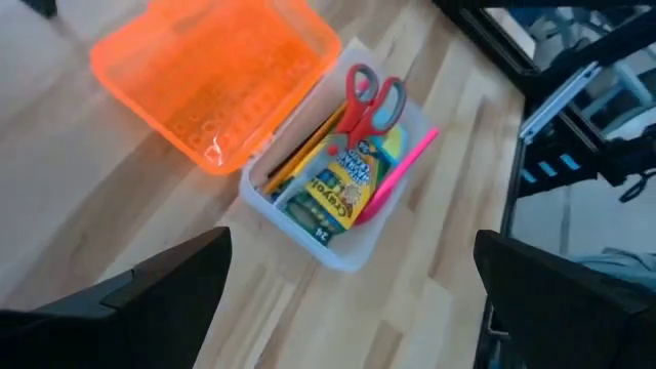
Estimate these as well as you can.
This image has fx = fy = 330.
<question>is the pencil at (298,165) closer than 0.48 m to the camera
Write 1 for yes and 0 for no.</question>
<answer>1</answer>
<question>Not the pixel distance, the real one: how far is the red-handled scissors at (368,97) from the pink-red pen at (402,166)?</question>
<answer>approx 7.9 cm</answer>
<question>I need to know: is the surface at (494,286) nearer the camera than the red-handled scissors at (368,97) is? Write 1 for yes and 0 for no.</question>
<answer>1</answer>
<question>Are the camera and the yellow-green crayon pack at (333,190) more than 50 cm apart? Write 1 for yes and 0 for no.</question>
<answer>0</answer>
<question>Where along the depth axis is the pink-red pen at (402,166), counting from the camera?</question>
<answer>34.8 cm, roughly.</answer>
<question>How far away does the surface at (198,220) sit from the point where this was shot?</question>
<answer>The surface at (198,220) sits about 27.4 cm away.</answer>
